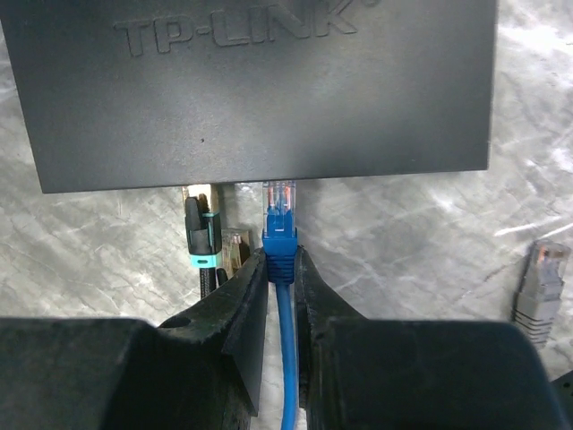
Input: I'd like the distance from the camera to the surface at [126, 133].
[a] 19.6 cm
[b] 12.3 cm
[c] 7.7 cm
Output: b
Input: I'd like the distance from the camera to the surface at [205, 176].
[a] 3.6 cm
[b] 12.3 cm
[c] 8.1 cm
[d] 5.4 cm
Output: b
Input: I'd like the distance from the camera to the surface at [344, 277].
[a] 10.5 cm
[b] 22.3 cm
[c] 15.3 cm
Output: c
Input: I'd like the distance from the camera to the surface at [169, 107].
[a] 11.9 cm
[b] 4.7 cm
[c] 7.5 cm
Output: a
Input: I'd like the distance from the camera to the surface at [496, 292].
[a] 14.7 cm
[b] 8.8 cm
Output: a
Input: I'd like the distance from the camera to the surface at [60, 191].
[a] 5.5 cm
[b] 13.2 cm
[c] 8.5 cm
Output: b
